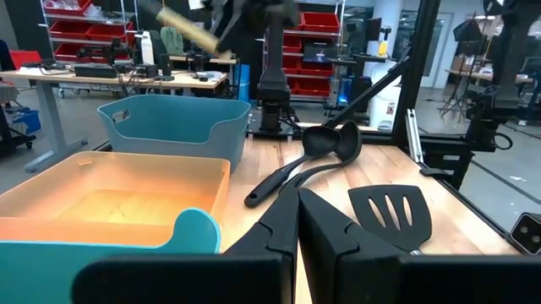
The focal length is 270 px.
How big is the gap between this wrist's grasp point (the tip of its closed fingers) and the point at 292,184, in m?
0.401

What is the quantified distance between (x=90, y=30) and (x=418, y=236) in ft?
15.569

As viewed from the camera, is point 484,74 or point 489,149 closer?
point 489,149

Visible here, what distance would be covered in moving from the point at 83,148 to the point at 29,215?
113.53 inches

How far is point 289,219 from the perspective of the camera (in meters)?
0.077

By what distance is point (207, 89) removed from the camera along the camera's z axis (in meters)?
2.202

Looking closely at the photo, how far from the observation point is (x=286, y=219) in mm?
77

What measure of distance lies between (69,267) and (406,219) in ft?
1.350

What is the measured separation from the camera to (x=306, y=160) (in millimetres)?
626

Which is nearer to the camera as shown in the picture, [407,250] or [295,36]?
[407,250]

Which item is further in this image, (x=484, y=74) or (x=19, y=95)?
(x=484, y=74)

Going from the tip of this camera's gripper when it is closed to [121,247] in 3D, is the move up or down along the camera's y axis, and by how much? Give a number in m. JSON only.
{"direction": "down", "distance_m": 0.062}

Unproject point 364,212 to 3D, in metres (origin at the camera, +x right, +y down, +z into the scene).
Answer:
(0.137, 0.085, 0.407)

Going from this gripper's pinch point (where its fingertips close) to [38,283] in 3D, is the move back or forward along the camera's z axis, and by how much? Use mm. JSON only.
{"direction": "forward", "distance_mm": 146}

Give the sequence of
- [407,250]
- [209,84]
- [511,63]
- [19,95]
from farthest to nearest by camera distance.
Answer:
[19,95], [209,84], [511,63], [407,250]

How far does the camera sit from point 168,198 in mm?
461

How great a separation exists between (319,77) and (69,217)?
3.849 metres

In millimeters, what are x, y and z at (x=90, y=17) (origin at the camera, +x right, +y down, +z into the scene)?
(-2536, -1922, 3768)

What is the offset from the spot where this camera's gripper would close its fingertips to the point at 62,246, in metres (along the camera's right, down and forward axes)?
(-0.198, 0.062, 0.133)

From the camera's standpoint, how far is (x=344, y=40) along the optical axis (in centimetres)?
381.7

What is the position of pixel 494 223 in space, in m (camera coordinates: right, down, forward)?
(0.364, 0.111, 0.445)

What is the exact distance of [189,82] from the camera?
206.4cm

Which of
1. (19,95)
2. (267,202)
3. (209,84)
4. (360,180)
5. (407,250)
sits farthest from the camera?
(19,95)

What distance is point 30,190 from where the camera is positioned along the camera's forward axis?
0.369 m

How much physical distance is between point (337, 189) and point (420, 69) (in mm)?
421

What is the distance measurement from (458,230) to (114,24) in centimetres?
465.9

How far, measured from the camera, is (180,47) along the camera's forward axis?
11.555 feet
